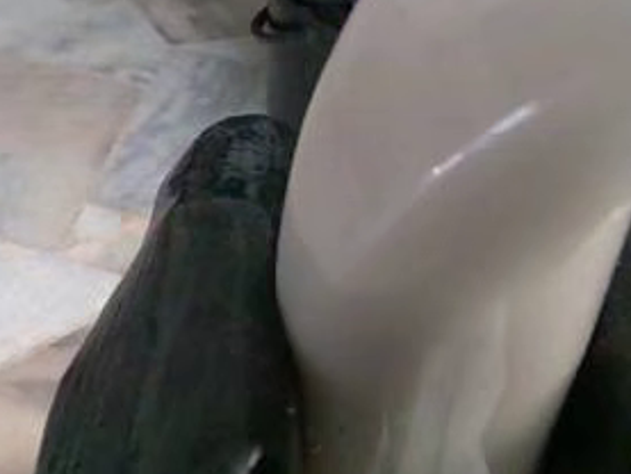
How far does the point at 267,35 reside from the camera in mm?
1034

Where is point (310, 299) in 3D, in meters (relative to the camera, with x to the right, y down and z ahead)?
(0.000, 0.004, 0.062)

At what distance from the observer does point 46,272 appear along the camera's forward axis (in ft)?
3.328

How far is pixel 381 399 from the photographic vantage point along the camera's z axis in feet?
0.210

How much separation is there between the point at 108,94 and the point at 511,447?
1220 millimetres

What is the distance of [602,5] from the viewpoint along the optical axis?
0.069m

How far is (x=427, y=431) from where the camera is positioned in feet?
0.217

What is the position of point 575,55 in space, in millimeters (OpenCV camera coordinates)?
(20, -14, 71)

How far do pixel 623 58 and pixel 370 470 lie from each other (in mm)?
36

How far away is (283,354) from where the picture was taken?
63mm

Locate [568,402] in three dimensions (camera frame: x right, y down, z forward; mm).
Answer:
(18, 11, 67)

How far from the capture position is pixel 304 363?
65 millimetres

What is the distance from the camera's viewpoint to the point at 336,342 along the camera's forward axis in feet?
0.203

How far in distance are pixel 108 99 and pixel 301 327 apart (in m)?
1.212

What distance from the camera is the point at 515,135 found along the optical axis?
7.2 centimetres
